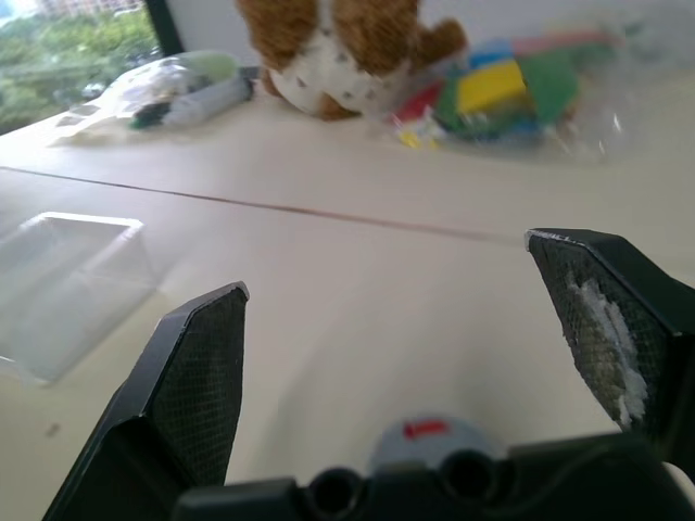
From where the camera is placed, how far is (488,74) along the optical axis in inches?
13.36

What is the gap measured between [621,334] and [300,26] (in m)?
0.422

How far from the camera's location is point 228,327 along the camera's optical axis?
0.295 feet

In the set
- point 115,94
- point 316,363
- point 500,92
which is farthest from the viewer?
point 115,94

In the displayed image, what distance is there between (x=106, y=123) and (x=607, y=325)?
25.52 inches

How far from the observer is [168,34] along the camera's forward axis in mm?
807

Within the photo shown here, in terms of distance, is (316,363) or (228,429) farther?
(316,363)

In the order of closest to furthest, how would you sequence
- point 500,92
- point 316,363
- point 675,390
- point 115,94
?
point 675,390 → point 316,363 → point 500,92 → point 115,94

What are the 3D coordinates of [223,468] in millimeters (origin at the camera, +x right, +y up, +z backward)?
(-21, -36, -73)

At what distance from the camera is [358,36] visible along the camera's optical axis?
1.283 ft

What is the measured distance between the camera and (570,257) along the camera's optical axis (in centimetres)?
8.0

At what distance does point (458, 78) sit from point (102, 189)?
349 millimetres

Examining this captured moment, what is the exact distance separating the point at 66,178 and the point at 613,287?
20.76 inches

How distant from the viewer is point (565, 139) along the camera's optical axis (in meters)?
0.335

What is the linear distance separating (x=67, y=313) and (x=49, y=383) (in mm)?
47

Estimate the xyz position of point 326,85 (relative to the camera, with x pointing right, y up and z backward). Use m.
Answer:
(-0.018, 0.181, -0.442)

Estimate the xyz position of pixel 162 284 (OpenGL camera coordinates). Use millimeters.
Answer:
(-113, -15, -266)

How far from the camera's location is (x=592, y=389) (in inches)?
3.02

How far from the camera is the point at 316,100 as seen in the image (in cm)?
46.6

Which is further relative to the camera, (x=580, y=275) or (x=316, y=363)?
(x=316, y=363)

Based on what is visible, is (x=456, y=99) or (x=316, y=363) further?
(x=456, y=99)

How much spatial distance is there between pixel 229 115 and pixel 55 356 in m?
0.449

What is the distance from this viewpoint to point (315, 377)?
0.604 ft
